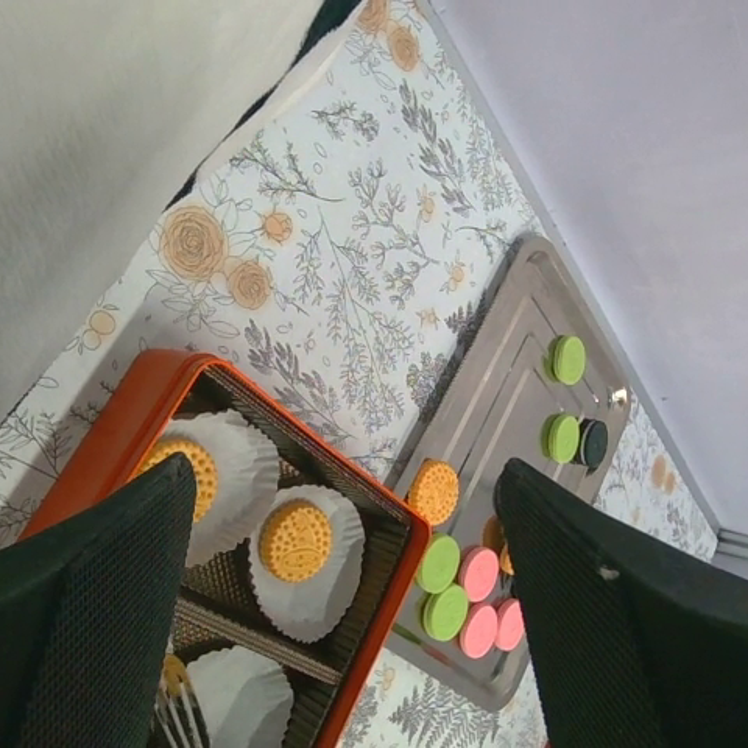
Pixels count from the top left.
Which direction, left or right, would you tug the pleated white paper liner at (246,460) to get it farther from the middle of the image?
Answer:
Left
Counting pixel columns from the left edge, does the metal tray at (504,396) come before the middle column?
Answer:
No
